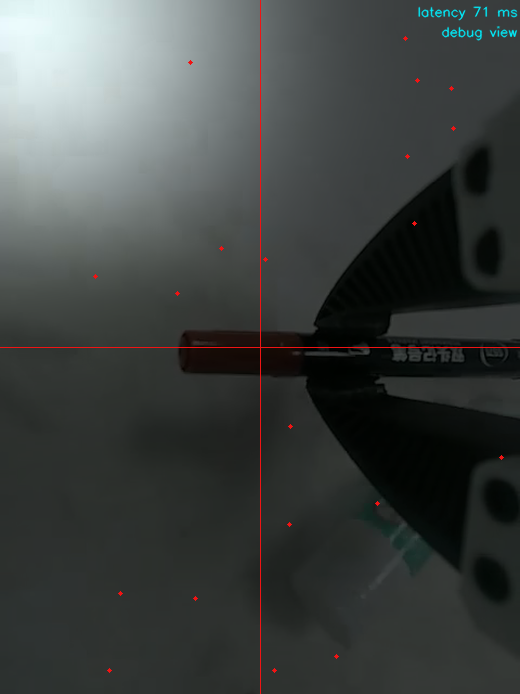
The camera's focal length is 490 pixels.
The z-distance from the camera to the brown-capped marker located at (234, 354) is 12 cm.
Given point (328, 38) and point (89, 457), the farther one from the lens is point (328, 38).
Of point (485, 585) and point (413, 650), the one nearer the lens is point (485, 585).
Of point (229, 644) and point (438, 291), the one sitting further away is point (229, 644).
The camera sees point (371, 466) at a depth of 10 cm.
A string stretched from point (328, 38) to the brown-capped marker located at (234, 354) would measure 15 cm.
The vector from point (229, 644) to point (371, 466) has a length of 6 cm.
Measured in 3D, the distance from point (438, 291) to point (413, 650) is 10 cm.
